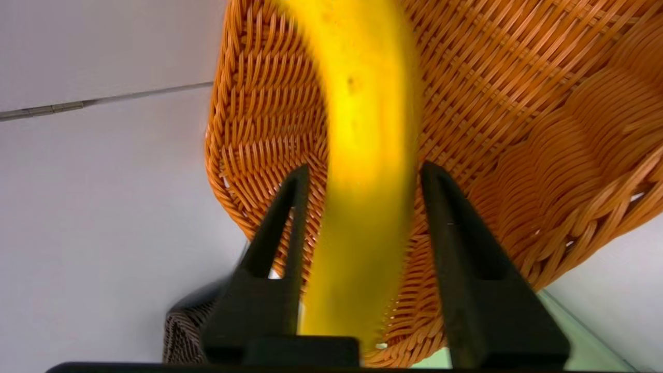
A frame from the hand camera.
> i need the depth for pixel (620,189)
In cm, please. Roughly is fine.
about 10 cm
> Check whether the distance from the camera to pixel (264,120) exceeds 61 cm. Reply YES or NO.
NO
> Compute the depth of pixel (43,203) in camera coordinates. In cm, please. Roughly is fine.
about 19 cm
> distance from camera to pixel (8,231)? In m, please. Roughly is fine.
about 0.19 m
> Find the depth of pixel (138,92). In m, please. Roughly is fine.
about 0.19 m
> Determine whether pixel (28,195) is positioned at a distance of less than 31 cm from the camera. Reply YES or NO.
YES
